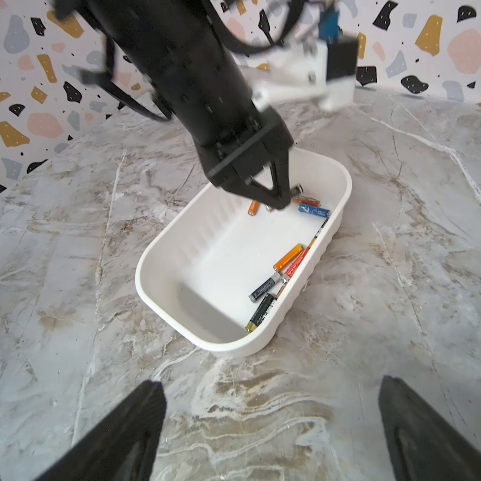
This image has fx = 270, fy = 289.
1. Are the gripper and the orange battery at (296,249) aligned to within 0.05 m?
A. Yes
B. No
B
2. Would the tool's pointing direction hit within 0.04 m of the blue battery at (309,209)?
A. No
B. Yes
A
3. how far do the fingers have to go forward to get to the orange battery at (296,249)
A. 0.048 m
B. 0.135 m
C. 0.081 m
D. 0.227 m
D
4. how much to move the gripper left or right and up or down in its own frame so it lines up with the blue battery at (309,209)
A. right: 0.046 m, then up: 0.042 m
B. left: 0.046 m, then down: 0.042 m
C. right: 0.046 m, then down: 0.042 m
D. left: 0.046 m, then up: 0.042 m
C
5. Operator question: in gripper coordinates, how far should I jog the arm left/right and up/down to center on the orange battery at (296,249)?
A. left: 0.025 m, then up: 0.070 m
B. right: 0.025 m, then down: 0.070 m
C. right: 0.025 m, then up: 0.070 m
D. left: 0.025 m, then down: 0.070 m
B
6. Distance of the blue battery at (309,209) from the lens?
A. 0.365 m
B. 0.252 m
A
